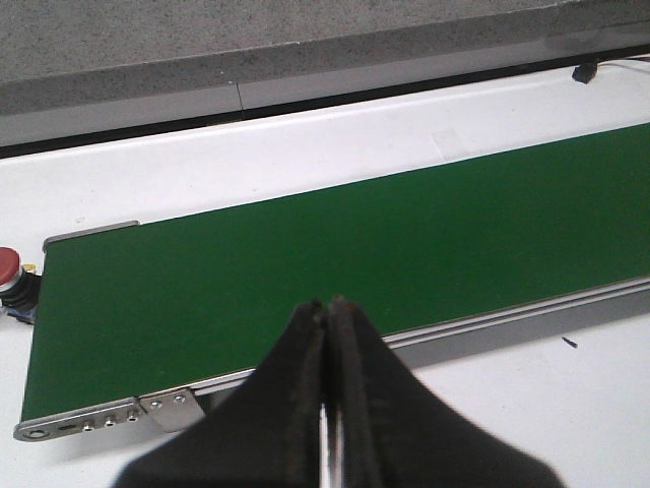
**Question:** What is the depth value of the spot at column 458, row 336?
[1] 28.1 cm
[2] 41.6 cm
**Answer:** 2

**Question:** Next: the spot at column 369, row 125 or the spot at column 120, row 318, which is closer to the camera?
[1] the spot at column 120, row 318
[2] the spot at column 369, row 125
**Answer:** 1

**Question:** Based on this photo, what's the distance between the spot at column 443, row 224 and the spot at column 471, row 197?
[1] 7.6 cm
[2] 3.8 cm
**Answer:** 2

**Question:** In this picture, how far from the camera is the spot at column 140, row 467?
[1] 12.8 cm
[2] 5.8 cm
**Answer:** 2

**Question:** Okay, how far behind the spot at column 443, row 224 does the spot at column 381, row 128 sit?
[1] 17.7 cm
[2] 67.1 cm
[3] 34.5 cm
[4] 9.1 cm
**Answer:** 1

**Question:** If I drew a straight line from the spot at column 381, row 128 to the spot at column 369, row 125, how long would it be?
**Answer:** 1.5 cm.

